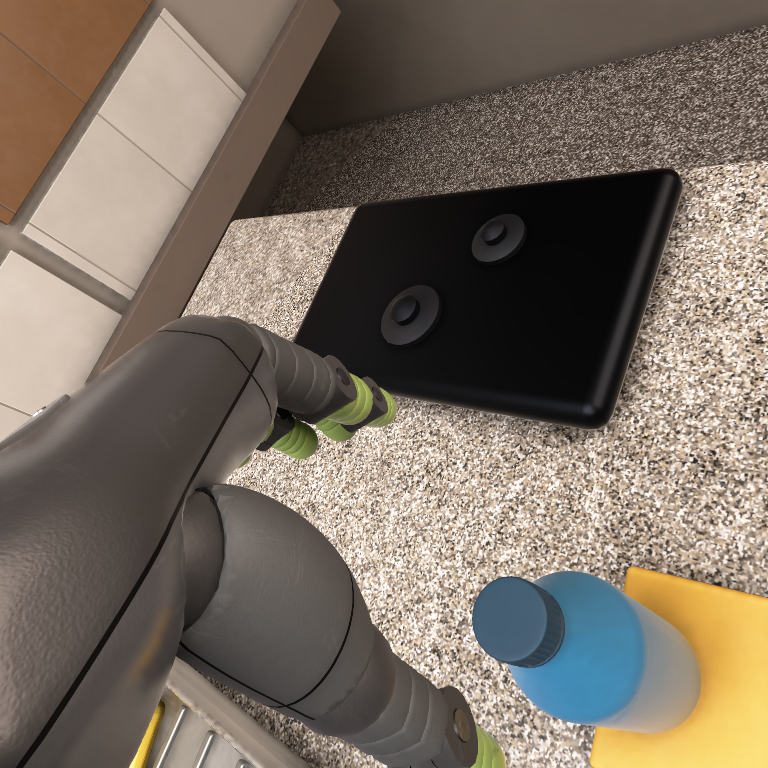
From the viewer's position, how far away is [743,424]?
42.9cm

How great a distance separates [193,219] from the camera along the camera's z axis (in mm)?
1132

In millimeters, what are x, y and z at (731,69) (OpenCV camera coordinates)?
(886, -802, 1553)

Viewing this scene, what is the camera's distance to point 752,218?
0.494 meters

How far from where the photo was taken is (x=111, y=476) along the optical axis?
84 millimetres

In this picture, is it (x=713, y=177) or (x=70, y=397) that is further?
(x=713, y=177)

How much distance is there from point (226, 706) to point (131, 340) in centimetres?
70.3

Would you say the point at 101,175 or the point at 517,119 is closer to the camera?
the point at 101,175

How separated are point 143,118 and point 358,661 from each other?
1.166 m

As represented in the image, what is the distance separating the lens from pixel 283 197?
8.683ft

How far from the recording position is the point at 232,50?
119.3 centimetres

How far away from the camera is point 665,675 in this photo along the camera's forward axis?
30.5cm

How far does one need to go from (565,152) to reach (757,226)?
1.409m

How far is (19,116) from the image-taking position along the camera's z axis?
0.933 metres

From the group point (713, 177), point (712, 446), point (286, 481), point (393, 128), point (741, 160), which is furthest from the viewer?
point (393, 128)

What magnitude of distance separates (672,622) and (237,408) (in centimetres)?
37.8

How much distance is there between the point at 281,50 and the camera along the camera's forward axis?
48.33 inches

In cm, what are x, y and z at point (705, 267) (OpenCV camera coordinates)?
(26.3, -9.5, 49.9)

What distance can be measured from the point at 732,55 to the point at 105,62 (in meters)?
1.504

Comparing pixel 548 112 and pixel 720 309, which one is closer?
pixel 720 309

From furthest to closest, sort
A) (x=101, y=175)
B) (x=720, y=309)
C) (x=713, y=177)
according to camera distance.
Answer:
(x=101, y=175) > (x=713, y=177) > (x=720, y=309)

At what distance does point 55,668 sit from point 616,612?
27.1cm

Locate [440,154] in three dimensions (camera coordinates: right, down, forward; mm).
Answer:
(196, -798, 2118)
